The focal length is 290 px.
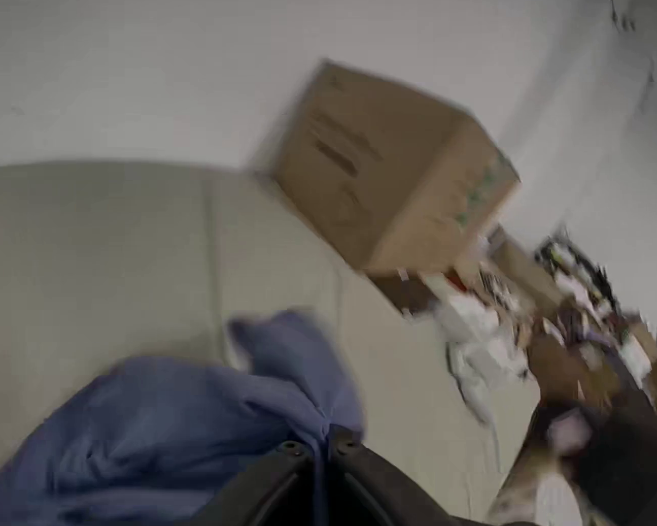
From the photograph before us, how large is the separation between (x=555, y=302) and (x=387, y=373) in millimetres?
1354

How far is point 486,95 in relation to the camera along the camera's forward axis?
1330 mm

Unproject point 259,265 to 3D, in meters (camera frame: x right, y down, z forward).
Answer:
(-0.142, 0.003, 0.587)

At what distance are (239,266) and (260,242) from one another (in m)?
0.122

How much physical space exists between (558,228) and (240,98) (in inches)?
117.67

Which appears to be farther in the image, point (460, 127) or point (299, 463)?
point (460, 127)

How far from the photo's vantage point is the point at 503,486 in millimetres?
367

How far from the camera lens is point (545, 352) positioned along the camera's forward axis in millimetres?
1015

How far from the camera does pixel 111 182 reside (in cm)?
59.8

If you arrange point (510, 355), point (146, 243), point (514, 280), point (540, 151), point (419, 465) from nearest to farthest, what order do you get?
1. point (419, 465)
2. point (146, 243)
3. point (510, 355)
4. point (514, 280)
5. point (540, 151)

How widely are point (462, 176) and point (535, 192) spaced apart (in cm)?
193.6

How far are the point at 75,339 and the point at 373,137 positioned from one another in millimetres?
752

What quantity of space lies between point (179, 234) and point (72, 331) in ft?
1.027

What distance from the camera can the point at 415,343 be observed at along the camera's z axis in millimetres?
615

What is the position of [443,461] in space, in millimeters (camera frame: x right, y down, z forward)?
(195, 318, 374)

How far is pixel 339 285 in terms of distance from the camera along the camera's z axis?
2.184 ft

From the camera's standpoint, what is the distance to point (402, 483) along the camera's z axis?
61 millimetres

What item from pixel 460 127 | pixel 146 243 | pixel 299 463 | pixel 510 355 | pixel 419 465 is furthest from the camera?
pixel 510 355

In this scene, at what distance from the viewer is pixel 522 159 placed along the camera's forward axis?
1.760 meters

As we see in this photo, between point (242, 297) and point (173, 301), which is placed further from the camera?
point (242, 297)

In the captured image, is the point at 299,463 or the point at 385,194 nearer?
the point at 299,463

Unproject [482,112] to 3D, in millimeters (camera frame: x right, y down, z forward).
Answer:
(889, -916, 1422)

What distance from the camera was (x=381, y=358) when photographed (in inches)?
20.49
